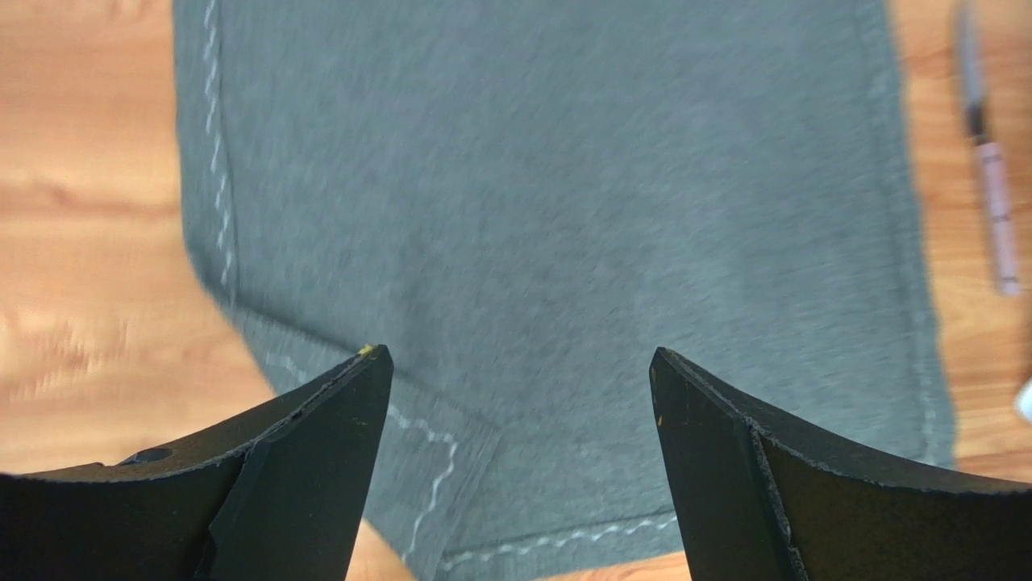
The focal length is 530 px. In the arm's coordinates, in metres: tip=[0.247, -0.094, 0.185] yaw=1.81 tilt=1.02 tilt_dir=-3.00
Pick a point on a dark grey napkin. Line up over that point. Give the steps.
Dark grey napkin: pixel (528, 188)
Spot straight below the gripper: (474, 363)
Error right in the picture ≈ 0.031 m
Error up in the picture ≈ 0.112 m
Picture right, in the arm's axes = (cos(yaw), sin(yaw)) = (cos(1.81), sin(1.81)) = (-0.237, 0.972)
Picture up, in the arm's axes = (-sin(yaw), cos(yaw)) = (-0.972, -0.237)
Move = error right × picture right + error up × picture up = 0.031 × (-0.237, 0.972) + 0.112 × (-0.972, -0.237) = (-0.116, 0.004) m
Goal = tip + move = (0.247, -0.094) + (-0.116, 0.004) = (0.131, -0.090) m
Length of the move = √((-0.116)² + 0.004²) = 0.116 m
Lined up before the move (within 0.02 m)? 0.116 ≥ 0.02, so no
